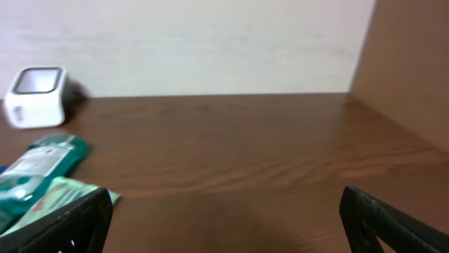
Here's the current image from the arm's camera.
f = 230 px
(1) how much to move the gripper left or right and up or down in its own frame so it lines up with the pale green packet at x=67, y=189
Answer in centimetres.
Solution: 18.8 centimetres left, then 11.2 centimetres down
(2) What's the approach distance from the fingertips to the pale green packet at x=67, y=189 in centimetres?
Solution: about 14.3 centimetres
